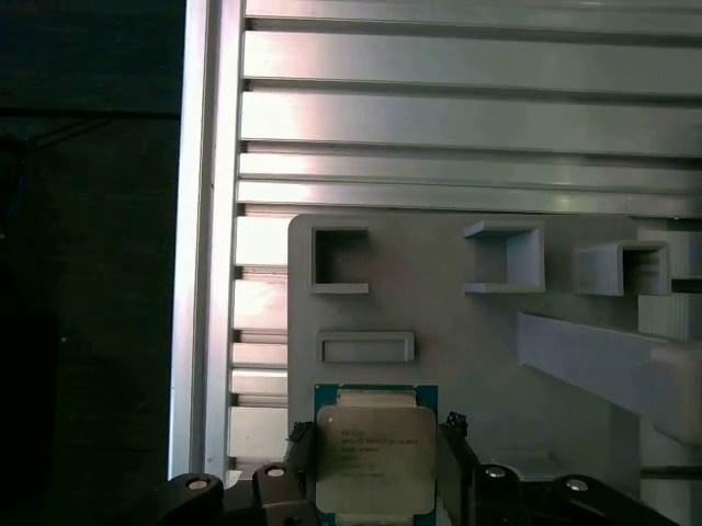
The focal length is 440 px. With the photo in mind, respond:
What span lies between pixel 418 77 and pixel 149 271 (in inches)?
39.43

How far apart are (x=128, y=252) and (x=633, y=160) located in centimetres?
111.4

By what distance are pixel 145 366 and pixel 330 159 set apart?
1009mm

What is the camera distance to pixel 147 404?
108.7 centimetres

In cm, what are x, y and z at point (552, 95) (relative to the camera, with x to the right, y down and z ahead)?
(13.1, -11.2, 27.8)

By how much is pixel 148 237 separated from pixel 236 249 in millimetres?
943

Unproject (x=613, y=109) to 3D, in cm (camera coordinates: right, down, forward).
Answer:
(17.0, -10.3, 27.7)

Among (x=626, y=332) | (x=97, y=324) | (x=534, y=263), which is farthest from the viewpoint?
(x=97, y=324)

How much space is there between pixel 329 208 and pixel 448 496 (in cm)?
18.6

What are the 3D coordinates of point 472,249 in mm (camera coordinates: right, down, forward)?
(75, -12, 268)

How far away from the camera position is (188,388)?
270mm

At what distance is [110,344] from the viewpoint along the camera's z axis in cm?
109.4

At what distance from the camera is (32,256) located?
3.617 feet

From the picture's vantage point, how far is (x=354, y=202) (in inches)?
10.81

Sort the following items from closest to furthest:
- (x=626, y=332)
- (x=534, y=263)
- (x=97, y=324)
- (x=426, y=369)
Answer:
(x=626, y=332) → (x=534, y=263) → (x=426, y=369) → (x=97, y=324)

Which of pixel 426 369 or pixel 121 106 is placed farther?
pixel 121 106

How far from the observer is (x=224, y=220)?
0.274 meters

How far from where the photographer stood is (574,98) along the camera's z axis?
0.917 feet

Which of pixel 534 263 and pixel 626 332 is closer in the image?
pixel 626 332

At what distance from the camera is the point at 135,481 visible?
3.554 ft

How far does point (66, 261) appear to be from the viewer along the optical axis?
1.103m

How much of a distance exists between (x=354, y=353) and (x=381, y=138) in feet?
0.441

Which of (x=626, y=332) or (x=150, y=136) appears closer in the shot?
(x=626, y=332)
